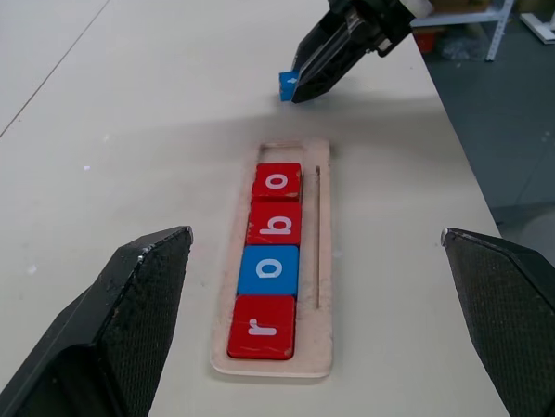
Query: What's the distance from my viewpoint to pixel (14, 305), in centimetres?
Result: 19.4
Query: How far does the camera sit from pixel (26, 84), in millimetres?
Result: 356
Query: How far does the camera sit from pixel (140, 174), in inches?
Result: 10.1
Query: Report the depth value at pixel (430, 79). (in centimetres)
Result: 31.5
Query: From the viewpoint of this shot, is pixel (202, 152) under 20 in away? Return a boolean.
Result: True
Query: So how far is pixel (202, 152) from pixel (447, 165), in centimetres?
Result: 17.2
